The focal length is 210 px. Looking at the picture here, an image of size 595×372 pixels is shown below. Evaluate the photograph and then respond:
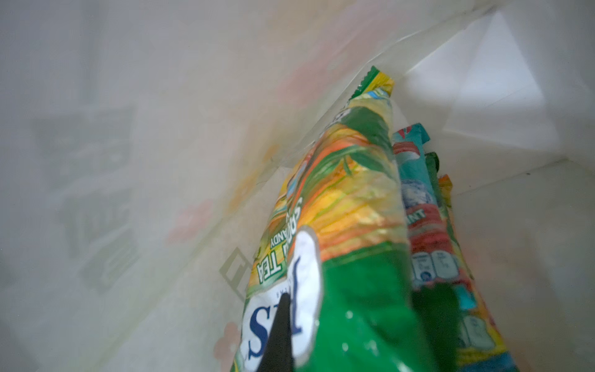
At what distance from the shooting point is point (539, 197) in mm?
148

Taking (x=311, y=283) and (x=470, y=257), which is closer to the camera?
(x=311, y=283)

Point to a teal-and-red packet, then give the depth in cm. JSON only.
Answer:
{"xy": [415, 199], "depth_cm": 13.3}

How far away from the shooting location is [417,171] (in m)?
0.150

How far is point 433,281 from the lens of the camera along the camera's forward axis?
0.336ft

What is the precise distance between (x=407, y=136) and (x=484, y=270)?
0.111 metres

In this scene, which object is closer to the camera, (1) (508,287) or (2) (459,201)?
(1) (508,287)

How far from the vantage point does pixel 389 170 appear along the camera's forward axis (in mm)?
80

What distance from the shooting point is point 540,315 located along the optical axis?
132mm

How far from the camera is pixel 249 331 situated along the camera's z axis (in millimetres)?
104

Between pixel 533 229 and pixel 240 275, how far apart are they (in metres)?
0.216

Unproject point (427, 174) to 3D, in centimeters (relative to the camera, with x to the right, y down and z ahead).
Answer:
(9.9, -0.7, 15.3)

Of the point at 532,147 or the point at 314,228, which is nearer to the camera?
the point at 314,228

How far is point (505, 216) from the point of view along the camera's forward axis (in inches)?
6.20

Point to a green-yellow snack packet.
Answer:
(348, 209)

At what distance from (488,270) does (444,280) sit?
0.304ft

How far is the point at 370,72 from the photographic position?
124mm

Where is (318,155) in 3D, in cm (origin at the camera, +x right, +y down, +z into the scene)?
(1.2, -1.2, 9.5)

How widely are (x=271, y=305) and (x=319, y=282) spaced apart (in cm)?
4.8
